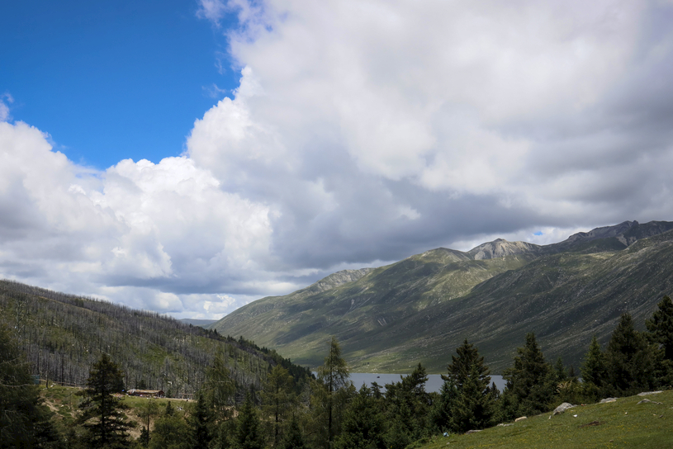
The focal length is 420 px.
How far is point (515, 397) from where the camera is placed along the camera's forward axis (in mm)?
66449

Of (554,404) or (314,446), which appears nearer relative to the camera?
(314,446)

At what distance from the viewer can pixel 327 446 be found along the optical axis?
183ft

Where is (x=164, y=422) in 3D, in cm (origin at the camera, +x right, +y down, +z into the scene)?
(-2973, 3442, 7092)

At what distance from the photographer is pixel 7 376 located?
39121 millimetres

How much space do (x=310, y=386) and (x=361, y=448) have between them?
14718mm

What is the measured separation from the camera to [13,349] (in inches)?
1593

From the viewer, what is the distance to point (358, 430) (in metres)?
49.8

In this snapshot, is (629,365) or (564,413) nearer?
(564,413)

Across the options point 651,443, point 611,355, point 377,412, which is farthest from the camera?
point 611,355

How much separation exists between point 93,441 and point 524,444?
53.3 m

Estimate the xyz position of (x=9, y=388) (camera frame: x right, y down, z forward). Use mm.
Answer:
(-30407, 15351, 38236)

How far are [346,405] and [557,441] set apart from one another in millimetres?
32575

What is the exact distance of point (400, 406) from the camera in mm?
69854

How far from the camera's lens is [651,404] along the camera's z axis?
33.8 m

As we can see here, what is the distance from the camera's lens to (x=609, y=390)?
200ft

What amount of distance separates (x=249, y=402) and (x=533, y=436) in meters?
36.0

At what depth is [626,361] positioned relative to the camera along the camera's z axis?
60.8 m

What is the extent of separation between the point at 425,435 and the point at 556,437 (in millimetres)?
23587

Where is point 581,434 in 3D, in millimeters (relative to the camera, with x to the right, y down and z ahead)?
(18424, 15882, 30850)

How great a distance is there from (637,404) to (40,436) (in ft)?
192

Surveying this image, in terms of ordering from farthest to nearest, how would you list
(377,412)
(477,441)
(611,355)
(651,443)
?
1. (611,355)
2. (377,412)
3. (477,441)
4. (651,443)

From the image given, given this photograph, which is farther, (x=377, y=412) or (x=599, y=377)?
(x=599, y=377)
